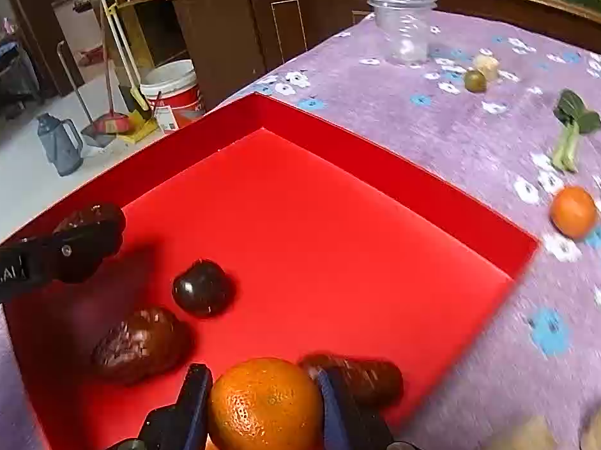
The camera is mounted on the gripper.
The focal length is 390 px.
For the dark fruit at (201, 290), the width is 2.8 centimeters.
The camera sees the red tray at a depth of 21.6 centimeters.
